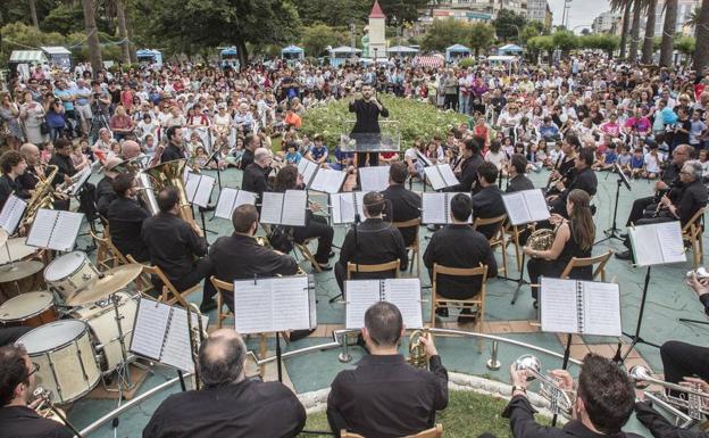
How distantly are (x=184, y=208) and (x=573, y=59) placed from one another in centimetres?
4089

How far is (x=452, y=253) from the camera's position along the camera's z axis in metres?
5.55

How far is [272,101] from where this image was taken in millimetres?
19375

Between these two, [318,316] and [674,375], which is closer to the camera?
[674,375]

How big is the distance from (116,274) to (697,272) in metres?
5.47

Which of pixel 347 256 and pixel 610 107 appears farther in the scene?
pixel 610 107

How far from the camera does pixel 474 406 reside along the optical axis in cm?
471

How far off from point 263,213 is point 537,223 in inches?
163

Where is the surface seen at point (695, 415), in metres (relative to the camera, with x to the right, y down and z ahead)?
(2.57, 1.48, 3.82)

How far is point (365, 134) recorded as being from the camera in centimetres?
1152

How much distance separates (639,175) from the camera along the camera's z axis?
12109 millimetres

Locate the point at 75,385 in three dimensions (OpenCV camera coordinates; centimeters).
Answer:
(-246, 146, 448)

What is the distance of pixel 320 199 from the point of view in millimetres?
10688

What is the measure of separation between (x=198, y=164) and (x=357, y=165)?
393 centimetres

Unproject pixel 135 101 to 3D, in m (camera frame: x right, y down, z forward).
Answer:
(-7.86, -4.20, 18.25)

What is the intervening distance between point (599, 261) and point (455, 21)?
6460cm

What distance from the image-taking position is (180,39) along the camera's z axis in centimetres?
3625

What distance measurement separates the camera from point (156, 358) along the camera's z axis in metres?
3.77

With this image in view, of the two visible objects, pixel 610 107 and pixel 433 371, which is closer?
pixel 433 371

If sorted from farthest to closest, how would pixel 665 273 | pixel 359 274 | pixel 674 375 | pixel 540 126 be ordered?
pixel 540 126 > pixel 665 273 > pixel 359 274 > pixel 674 375

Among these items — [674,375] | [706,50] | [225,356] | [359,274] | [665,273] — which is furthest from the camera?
[706,50]

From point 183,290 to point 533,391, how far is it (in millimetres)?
4050

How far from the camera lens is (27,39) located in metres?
38.4
